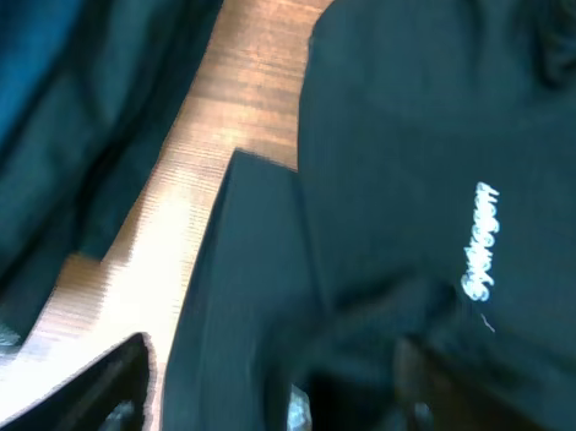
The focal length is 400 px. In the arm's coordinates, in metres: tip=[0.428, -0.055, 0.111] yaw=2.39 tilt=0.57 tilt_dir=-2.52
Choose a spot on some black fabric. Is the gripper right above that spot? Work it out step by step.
Black fabric: pixel (85, 56)
Going straight down, the gripper lands at: (247, 298)
Error right in the image ~ -0.067 m
Error up in the image ~ 0.098 m
Image right, in the arm's axes = (cos(yaw), sin(yaw)) = (cos(2.39), sin(2.39)) = (-0.731, 0.683)
Image up, in the arm's axes = (-sin(yaw), cos(yaw)) = (-0.683, -0.731)
Move = error right * image right + error up * image up = -0.067 * (-0.731, 0.683) + 0.098 * (-0.683, -0.731) = (-0.018, -0.117) m
New position = tip + move = (0.428, -0.055) + (-0.018, -0.117) = (0.410, -0.172) m
Length of the move = sqrt((-0.018)**2 + (-0.117)**2) = 0.118 m
Lined up (within 0.02 m)? 0.118 >= 0.02, so no
